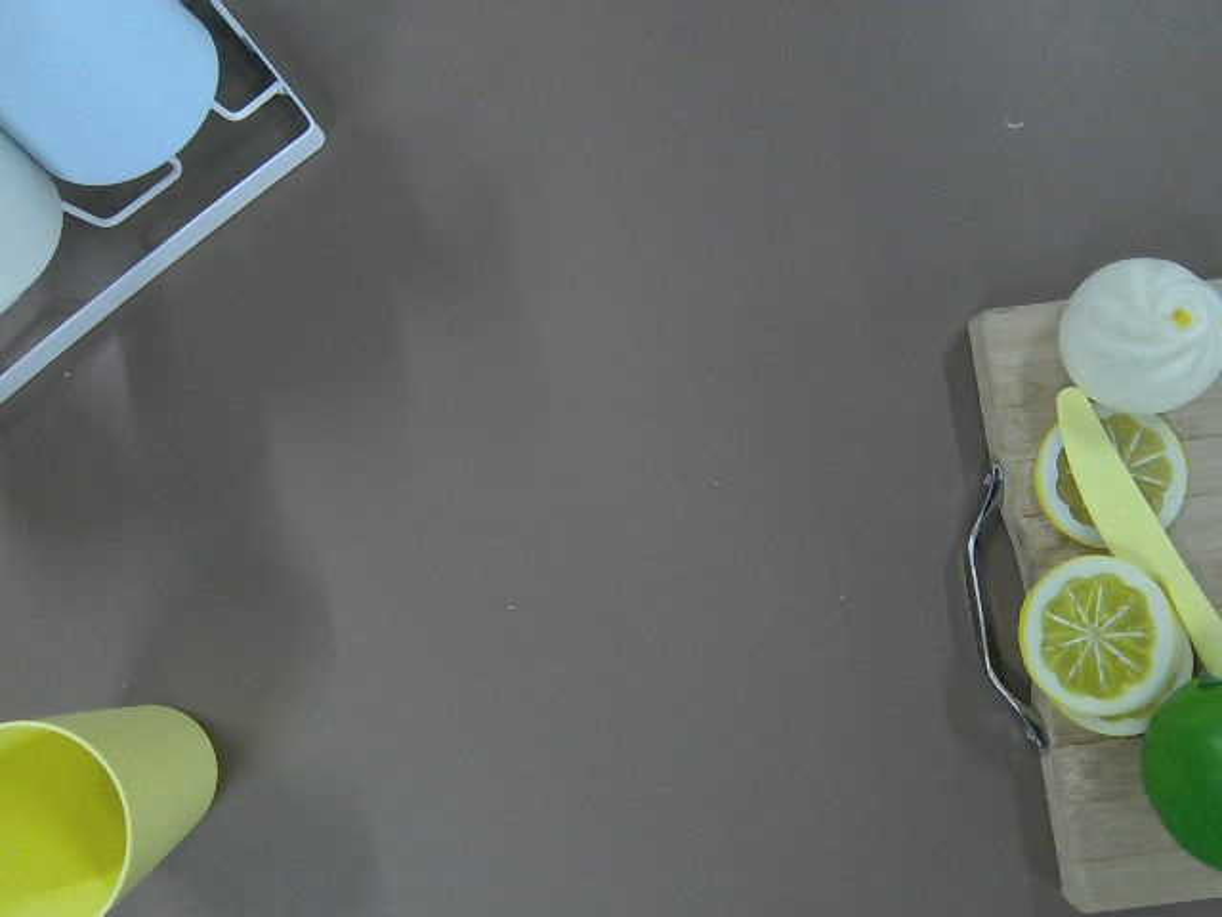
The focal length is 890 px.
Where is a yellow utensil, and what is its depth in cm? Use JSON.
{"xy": [1131, 530], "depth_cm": 33.6}
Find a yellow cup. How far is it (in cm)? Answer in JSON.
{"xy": [69, 835], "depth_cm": 34.3}
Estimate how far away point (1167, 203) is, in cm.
37.2
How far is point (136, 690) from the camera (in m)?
0.373
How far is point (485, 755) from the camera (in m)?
0.365
